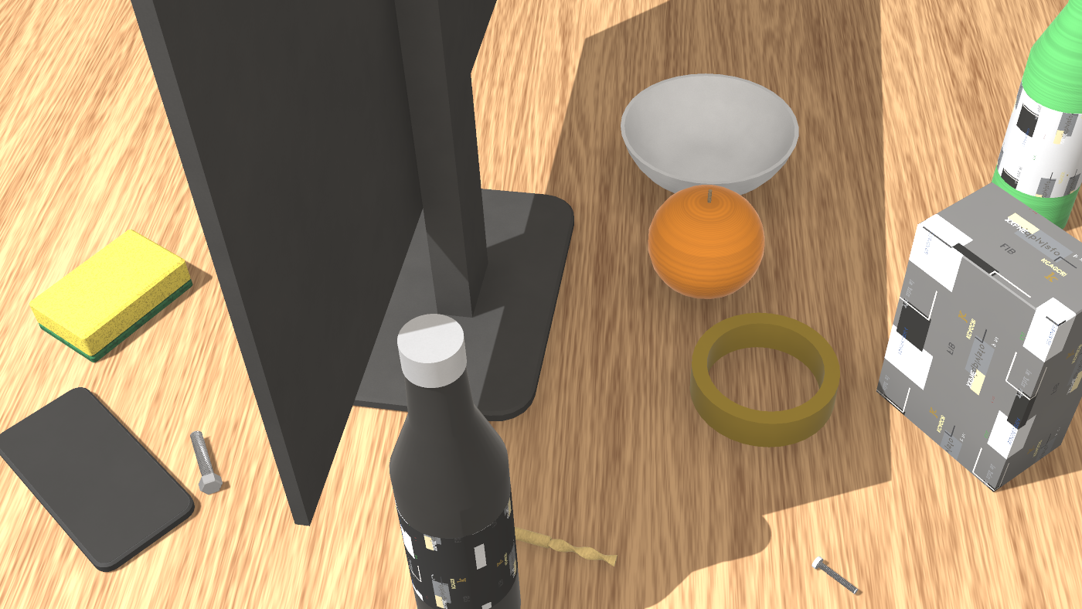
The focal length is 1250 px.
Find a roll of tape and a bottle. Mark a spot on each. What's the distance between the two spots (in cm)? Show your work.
Roll of tape: at (755, 420), depth ≈ 78.2 cm
Bottle: at (451, 479), depth ≈ 59.8 cm
Offset across the image ≈ 17.8 cm
Depth offset = 78.2 − 59.8 = 18.4 cm
Straight-line distance = √(offset across the image² + depth offset²) = √(17.8² + 18.4²) = 25.6 cm
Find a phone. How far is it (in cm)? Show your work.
Pixel: (94, 478)
Edges: (49, 513), (136, 440)
Span in pixels = √((136 − 49)² + (513 − 440)²) = 114 px
Actual span ≈ 6.9 cm
Depth = focal length × actual span ÷ span in pixels = 1250 × 6.9 ÷ 114 = 75.7 cm
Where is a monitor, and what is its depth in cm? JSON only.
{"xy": [341, 202], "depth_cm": 63.9}
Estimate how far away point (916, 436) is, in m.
0.80
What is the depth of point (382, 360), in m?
0.85
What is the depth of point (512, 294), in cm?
88.6
